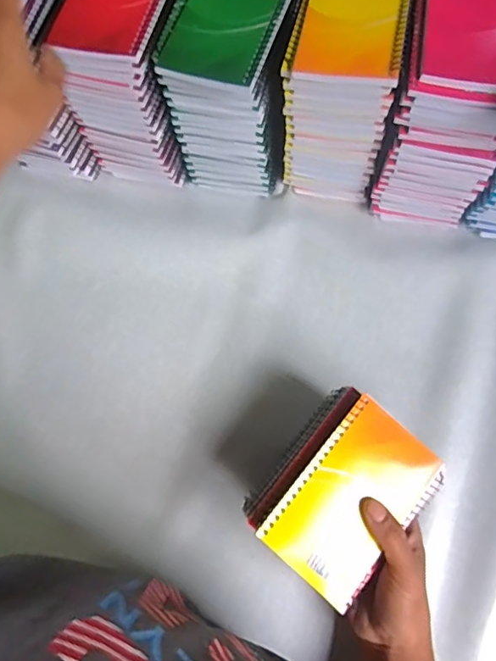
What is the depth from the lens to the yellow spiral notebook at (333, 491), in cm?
36.6
